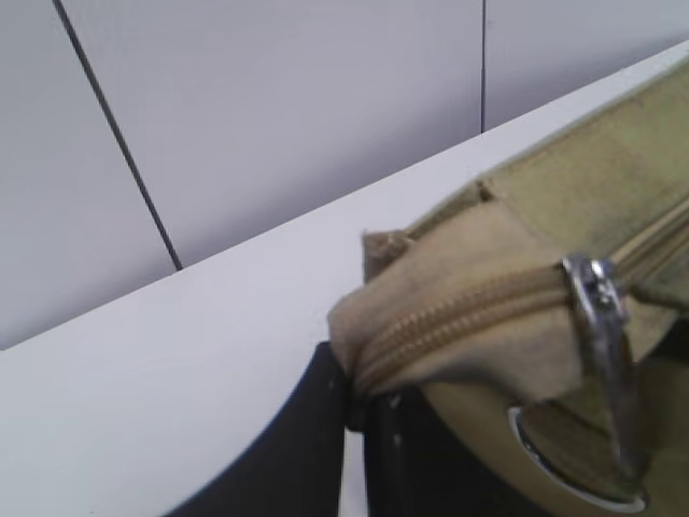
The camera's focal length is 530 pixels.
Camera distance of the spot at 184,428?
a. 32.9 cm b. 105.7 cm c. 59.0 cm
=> a.
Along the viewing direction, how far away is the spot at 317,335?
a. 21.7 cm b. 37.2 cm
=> b.
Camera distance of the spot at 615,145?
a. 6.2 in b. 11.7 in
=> a.
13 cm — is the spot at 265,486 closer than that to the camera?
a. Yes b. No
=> a.
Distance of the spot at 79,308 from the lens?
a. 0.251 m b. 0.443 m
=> b.
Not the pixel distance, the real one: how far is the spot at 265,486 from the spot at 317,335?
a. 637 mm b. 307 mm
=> b.
